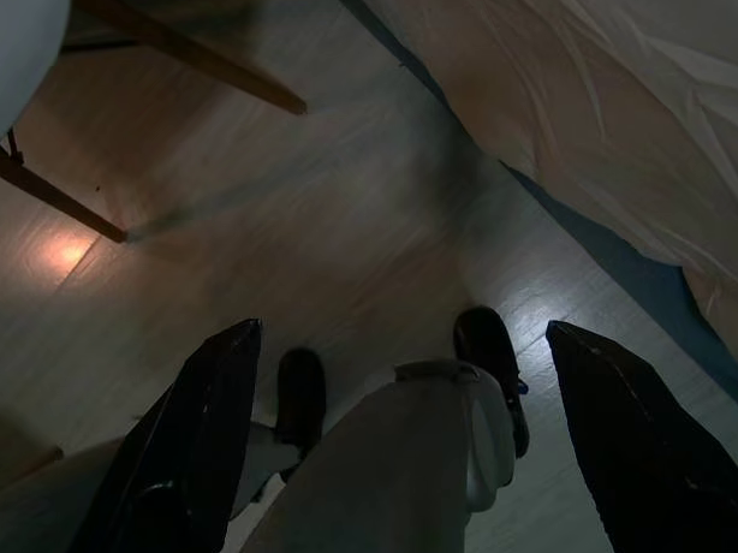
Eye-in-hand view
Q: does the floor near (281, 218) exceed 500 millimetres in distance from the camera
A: yes
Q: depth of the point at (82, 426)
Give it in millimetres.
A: 799 millimetres
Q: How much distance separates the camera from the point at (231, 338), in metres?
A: 0.098 metres
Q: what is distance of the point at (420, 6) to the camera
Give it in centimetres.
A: 32.2 centimetres
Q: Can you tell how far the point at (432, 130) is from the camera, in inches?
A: 24.7 inches
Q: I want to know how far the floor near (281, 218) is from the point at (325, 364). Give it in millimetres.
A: 216 millimetres
